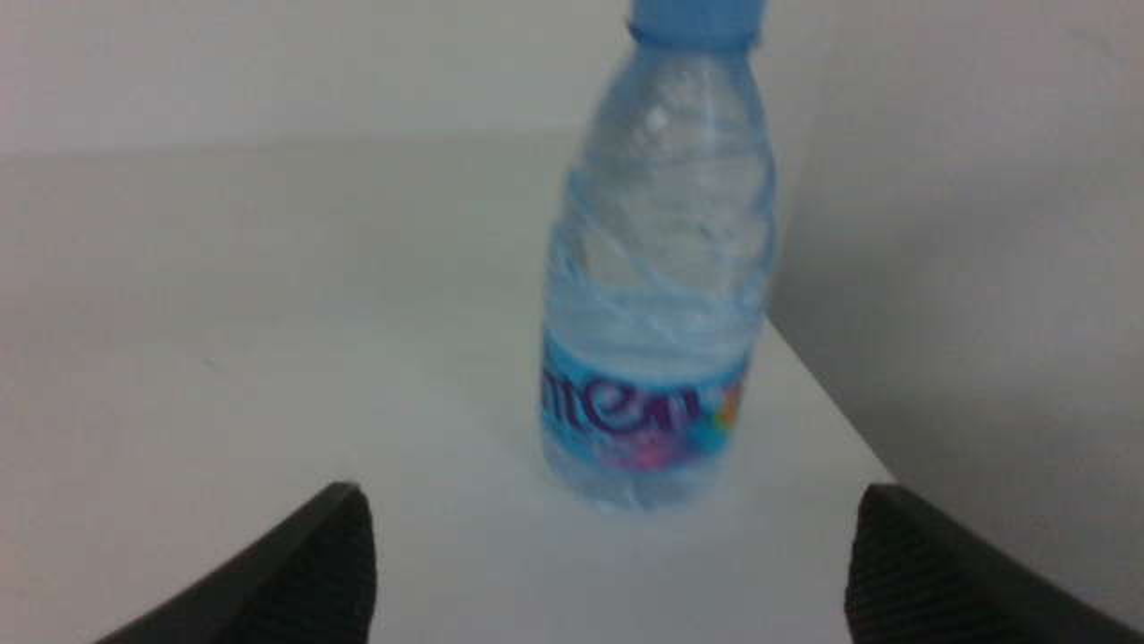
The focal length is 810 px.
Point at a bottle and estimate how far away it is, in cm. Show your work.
Location: (646, 283)
Endpoints: (550, 237), (770, 266)
Apparent size = √((770 − 550)² + (266 − 237)²) = 222 px
Actual size ≈ 6.3 cm
Distance from the camera = focal length × actual size ÷ apparent size = 810 × 6.3 ÷ 222 = 23.0 cm
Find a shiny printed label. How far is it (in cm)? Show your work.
Location: (637, 426)
Endpoints: (541, 395), (734, 420)
Apparent size = √((734 − 541)² + (420 − 395)²) = 195 px
Actual size ≈ 6.1 cm
Distance from the camera = focal length × actual size ÷ apparent size = 810 × 6.1 ÷ 195 = 25.3 cm
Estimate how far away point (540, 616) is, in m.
0.231
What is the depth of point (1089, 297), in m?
0.357
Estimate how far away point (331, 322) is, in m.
0.356
